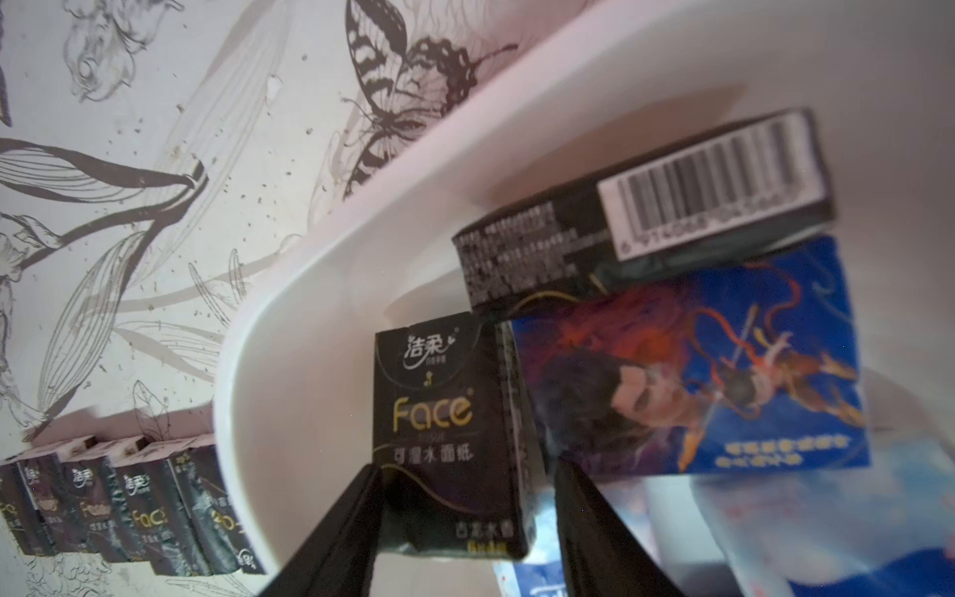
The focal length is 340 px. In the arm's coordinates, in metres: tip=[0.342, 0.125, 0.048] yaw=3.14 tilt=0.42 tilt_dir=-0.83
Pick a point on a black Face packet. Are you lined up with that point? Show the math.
Black Face packet: pixel (443, 413)
Where the gripper would land: (471, 483)
Error right in the image: about -0.008 m
Error up in the image: about 0.019 m
Image right, in the arm's axes = (cos(yaw), sin(yaw)) = (cos(3.14), sin(3.14)) = (-1.000, 0.002)
Image up, in the arm's axes = (-sin(yaw), cos(yaw)) = (-0.002, -1.000)
Move = error right * image right + error up * image up = -0.008 * (-1.000, 0.002) + 0.019 * (-0.002, -1.000) = (0.008, -0.019) m
Target = tip + move = (0.342, 0.125) + (0.008, -0.019) = (0.350, 0.106) m
Distance to move = sqrt(0.008^2 + (-0.019)^2) = 0.021 m
Lined up (within 0.02 m)? 0.021 >= 0.02, so no
